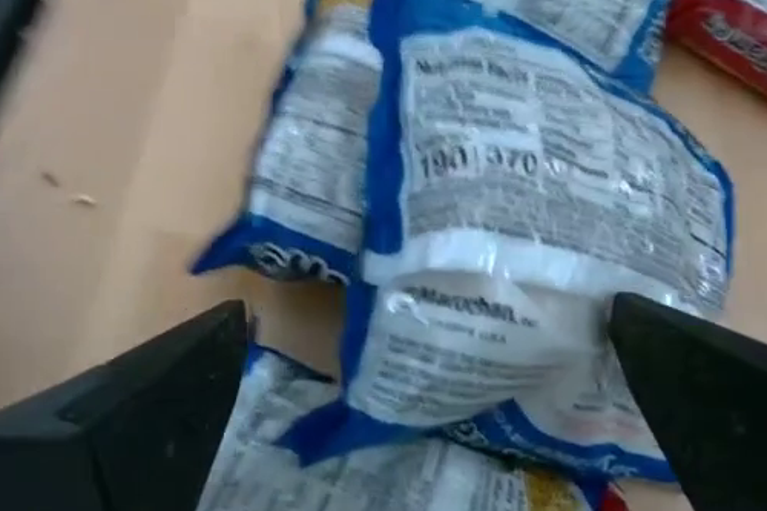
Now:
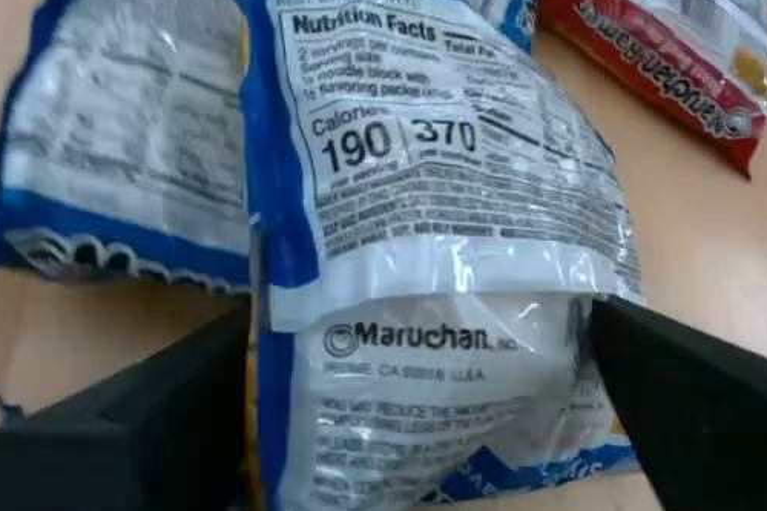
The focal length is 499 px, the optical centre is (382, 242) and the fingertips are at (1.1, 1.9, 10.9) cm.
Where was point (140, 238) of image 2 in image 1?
[330, 253]
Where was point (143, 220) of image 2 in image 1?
[333, 240]
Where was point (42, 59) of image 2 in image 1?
[275, 126]
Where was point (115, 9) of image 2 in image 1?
[322, 90]
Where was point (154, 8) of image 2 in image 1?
[348, 88]
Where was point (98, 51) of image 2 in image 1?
[310, 120]
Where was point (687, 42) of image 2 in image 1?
out of view
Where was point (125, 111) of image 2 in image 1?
[325, 164]
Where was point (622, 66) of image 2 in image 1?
[753, 76]
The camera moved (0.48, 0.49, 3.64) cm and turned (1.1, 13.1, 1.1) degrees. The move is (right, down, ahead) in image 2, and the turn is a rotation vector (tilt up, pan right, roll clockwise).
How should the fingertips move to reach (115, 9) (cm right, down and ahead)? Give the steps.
Same point in image 1: (322, 90)
Lens distortion: small
Corrected for the turn = (322, 90) rotated by (-1.1, -13.1, -1.1) degrees = (198, 95)
Shift in y = 95 - 9 = 86 px
Pixels from centre = 95 - 242 = -147 px
Depth = (focal length * move down - pixels from centre * move ahead) / shift = (499 * 0.49 - (-147) * 3.64) / 86 = (244.51 - (-535.08)) / 86 = 779.59 / 86 = 9.1 cm
Right of the camera = (x - centre x) * depth / focal length = (115 - 382) * 9.1 / 499 = -4.9 cm
Down from the camera = (y - centre y) * depth / focal length = (9 - 242) * 9.1 / 499 = -4.2 cm
From the fingertips = (right, down, depth) - fingertips = (-4.9, -4.2, 9.1) - (1.1, 1.9, 10.9) = (-6.0, -6.1, -1.8) cm
Would the fingertips close on that exact spot? no
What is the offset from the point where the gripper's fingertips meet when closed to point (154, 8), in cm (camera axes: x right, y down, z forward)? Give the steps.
Same point in image 1: (348, 88)
Lens distortion: small
Corrected for the turn = (348, 88) rotated by (-1.1, -13.1, -1.1) degrees = (227, 94)
Shift in y = 94 - 8 = 86 px
Pixels from centre = 94 - 242 = -148 px
Depth = (focal length * move down - pixels from centre * move ahead) / shift = (499 * 0.49 - (-148) * 3.64) / 86 = (244.51 - (-538.72)) / 86 = 783.23 / 86 = 9.1 cm
Right of the camera = (x - centre x) * depth / focal length = (154 - 382) * 9.1 / 499 = -4.2 cm
Down from the camera = (y - centre y) * depth / focal length = (8 - 242) * 9.1 / 499 = -4.3 cm
From the fingertips = (right, down, depth) - fingertips = (-4.2, -4.3, 9.1) - (1.1, 1.9, 10.9) = (-5.3, -6.2, -1.8) cm
Would the fingertips close on that exact spot? no
